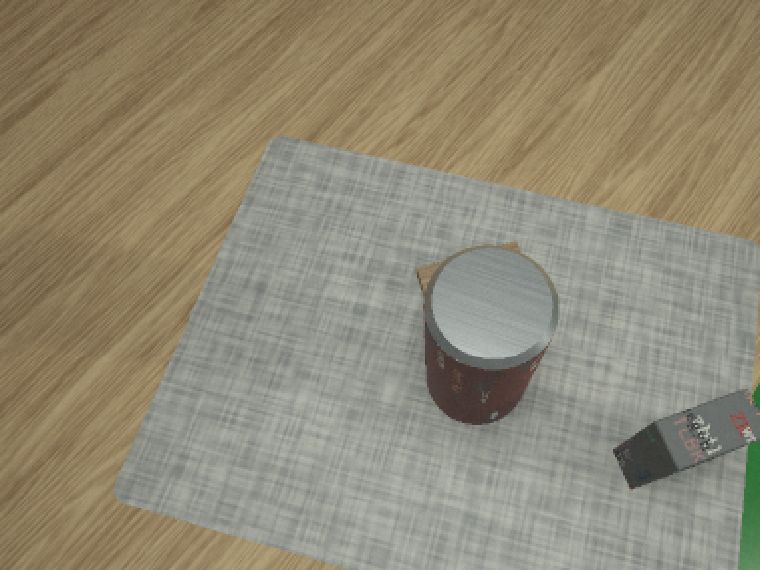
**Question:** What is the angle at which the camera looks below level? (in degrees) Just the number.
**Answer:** 64

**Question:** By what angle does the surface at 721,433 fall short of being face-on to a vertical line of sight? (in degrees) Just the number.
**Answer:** 0

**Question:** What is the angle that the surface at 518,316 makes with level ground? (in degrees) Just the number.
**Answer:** 0

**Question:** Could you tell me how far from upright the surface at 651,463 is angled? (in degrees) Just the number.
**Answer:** 0

